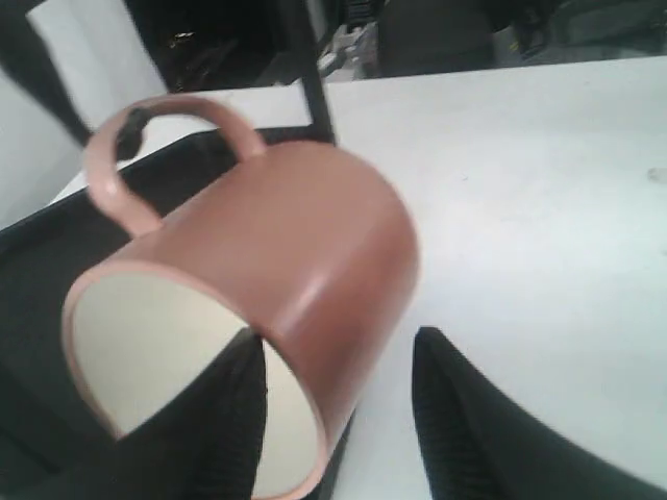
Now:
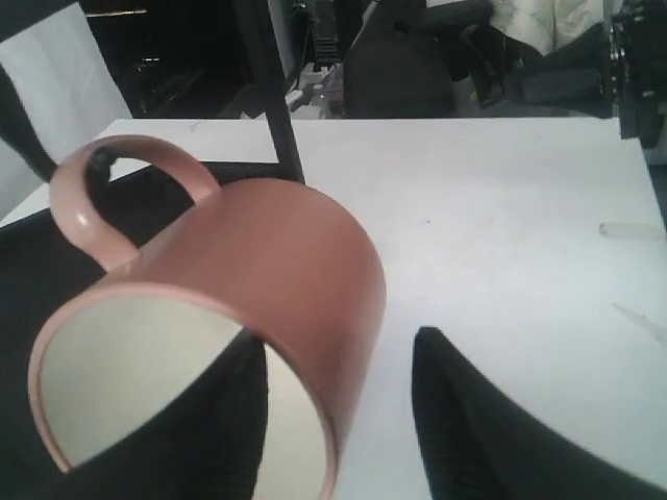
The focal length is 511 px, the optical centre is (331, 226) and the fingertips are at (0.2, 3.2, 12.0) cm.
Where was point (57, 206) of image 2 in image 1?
[90, 173]
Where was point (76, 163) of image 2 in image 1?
[108, 128]
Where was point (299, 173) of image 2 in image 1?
[333, 134]
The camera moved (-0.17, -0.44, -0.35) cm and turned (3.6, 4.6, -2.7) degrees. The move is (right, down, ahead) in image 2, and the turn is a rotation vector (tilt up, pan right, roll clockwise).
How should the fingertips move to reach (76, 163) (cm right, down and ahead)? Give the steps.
Same point in image 1: (108, 128)
Lens distortion: small, but the shift is too small to rely on once the turn is undone
Depth ≈ 14.0 cm
Right of the camera = (x − centre x) × depth / focal length = (76 − 331) × 14.0 / 511 = -7.0 cm
Down from the camera = (y − centre y) × depth / focal length = (163 − 226) × 14.0 / 511 = -1.7 cm
Offset = (right, down, depth) − fingertips = (-7.0, -1.7, 14.0) − (0.2, 3.2, 12.0) = (-7.2, -4.9, 2.0) cm
Between the fingers? no
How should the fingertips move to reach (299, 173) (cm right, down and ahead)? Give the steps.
Same point in image 1: (333, 134)
Lens distortion: small
Corrected for the turn = (333, 134) rotated by (-3.6, -4.6, 2.7) degrees = (296, 166)
Parallax in y = 166 − 173 = -7 px, too small to triangulate
Depth ≈ 31.4 cm
Right of the camera = (x − centre x) × depth / focal length = (299 − 331) × 31.4 / 511 = -2.0 cm
Down from the camera = (y − centre y) × depth / focal length = (173 − 226) × 31.4 / 511 = -3.3 cm
Offset = (right, down, depth) − fingertips = (-2.0, -3.3, 31.4) − (0.2, 3.2, 12.0) = (-2.2, -6.5, 19.4) cm
Between the fingers? no
